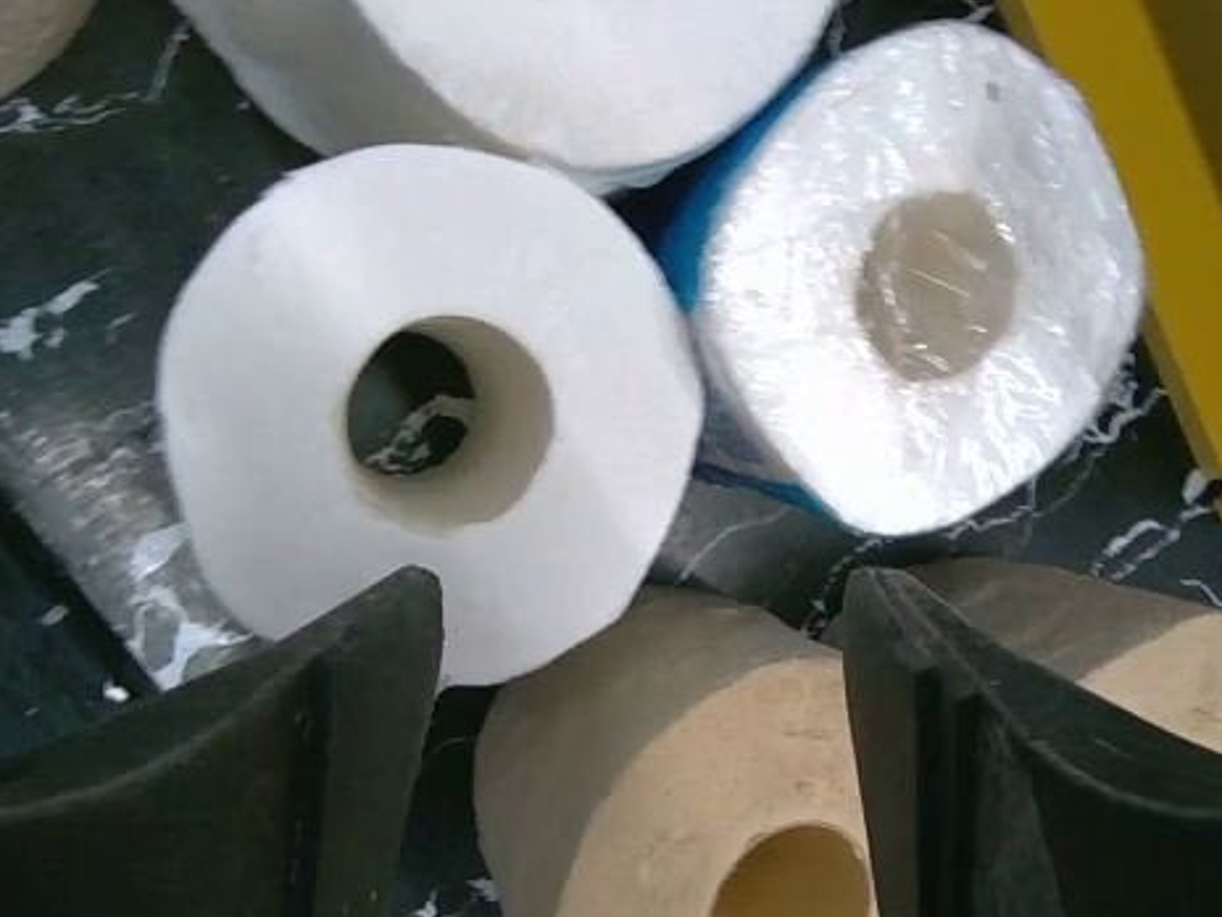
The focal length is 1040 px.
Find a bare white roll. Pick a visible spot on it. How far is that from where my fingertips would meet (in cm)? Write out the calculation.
Where the fingertips would meet: at (640, 585), depth ≈ 14.9 cm
Bare white roll: at (470, 249), depth ≈ 19.7 cm
Ahead = object depth - fingertip depth = 19.7 - 14.9 = 4.8 cm
Right of the fingertips ≈ -3.5 cm
Down from the fingertips ≈ -5.8 cm
Straight-line distance = sqrt(ahead^2 + right^2 + down^2) = sqrt(4.8^2 + (-3.5)^2 + (-5.8)^2) = 8.3 cm
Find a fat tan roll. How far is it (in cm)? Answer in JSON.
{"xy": [1202, 670], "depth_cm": 26.7}
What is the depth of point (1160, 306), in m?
0.373
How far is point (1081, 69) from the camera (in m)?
0.351
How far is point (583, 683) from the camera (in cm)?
25.7
